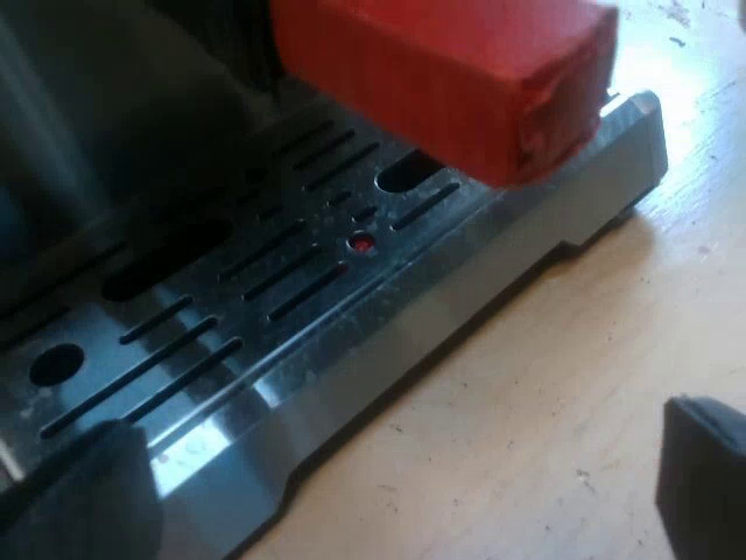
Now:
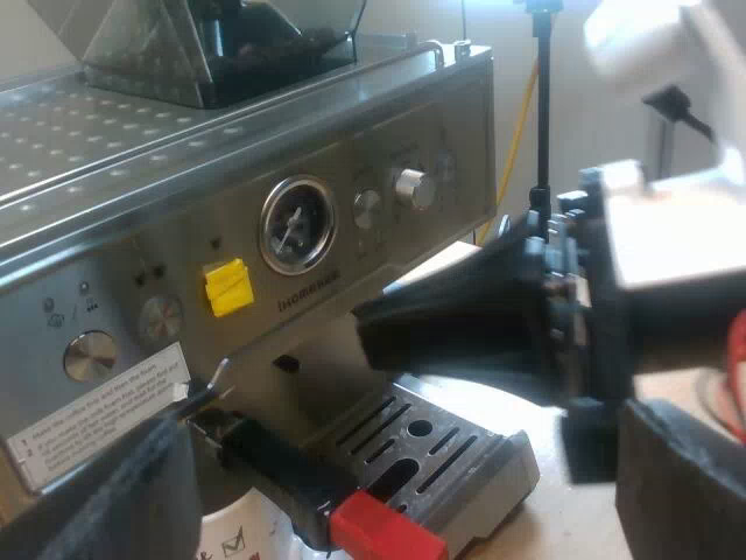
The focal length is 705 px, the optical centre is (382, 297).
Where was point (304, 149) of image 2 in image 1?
out of view
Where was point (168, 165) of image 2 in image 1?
out of view
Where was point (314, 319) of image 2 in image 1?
out of view
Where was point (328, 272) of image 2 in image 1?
out of view
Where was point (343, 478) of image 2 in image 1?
out of view
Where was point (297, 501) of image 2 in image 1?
out of view
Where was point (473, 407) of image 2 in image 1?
hidden
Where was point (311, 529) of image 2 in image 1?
[229, 26]
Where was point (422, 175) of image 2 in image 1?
out of view
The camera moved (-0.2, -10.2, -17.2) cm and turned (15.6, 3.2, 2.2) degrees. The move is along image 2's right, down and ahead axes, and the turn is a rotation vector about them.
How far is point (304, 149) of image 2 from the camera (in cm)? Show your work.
In image 1: out of view, so can't triangulate
Estimated depth ~ 30.1 cm
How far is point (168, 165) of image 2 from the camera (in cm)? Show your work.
In image 1: out of view, so can't triangulate
Estimated depth ~ 27.4 cm
